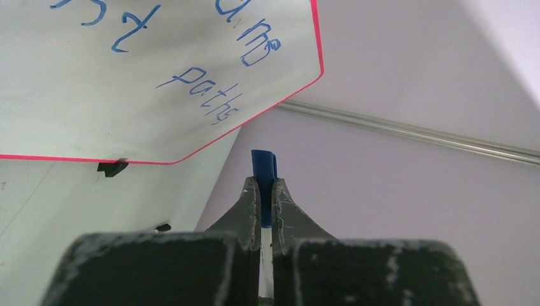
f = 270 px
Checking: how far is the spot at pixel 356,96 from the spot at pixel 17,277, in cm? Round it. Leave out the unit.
74
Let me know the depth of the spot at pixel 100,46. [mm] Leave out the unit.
172
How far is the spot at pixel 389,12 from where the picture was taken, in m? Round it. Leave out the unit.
0.53
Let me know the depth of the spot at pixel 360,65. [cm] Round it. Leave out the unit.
66
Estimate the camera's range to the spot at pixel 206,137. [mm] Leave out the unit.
403
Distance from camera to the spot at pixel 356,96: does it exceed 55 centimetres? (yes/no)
yes
